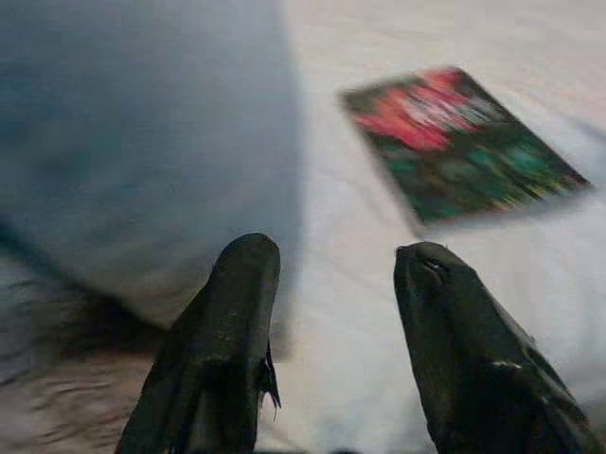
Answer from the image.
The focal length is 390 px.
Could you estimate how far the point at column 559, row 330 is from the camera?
27.1 centimetres.
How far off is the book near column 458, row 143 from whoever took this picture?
33.9 centimetres.
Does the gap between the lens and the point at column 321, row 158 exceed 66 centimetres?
No.
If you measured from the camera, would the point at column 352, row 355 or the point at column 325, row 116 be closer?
The point at column 352, row 355.
